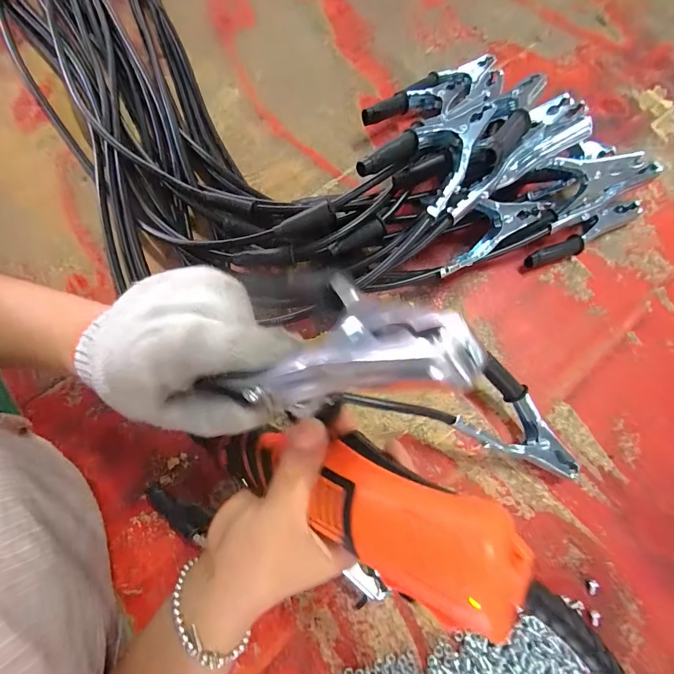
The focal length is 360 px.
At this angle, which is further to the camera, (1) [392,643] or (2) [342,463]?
(1) [392,643]

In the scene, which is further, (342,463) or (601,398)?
(601,398)

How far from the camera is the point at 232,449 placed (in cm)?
23.0

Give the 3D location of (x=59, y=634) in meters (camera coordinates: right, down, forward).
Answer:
(-0.133, 0.144, 0.175)

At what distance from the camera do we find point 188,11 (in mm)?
528

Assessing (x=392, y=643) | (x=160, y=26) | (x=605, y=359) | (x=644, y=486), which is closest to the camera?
(x=392, y=643)

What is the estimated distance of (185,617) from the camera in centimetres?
19.6

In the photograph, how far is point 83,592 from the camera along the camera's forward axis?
0.207m

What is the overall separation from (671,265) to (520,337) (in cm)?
20.1

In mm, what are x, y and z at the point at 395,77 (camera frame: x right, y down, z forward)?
(80, -353, 495)

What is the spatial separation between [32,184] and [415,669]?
64.8cm

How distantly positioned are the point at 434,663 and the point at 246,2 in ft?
2.668

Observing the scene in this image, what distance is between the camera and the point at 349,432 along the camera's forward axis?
0.646 ft

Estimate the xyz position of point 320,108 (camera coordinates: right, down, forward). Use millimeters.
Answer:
(-22, -295, 470)

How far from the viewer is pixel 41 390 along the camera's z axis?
0.371 meters

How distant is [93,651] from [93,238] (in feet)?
1.257

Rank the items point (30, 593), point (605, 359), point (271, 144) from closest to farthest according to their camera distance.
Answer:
point (30, 593) → point (605, 359) → point (271, 144)

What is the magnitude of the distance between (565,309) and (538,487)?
191 mm

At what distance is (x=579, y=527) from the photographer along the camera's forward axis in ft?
1.111

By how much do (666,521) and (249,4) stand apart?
799mm

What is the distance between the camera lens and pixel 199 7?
53.1 centimetres

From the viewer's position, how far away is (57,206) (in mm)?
433

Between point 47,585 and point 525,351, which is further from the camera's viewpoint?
point 525,351
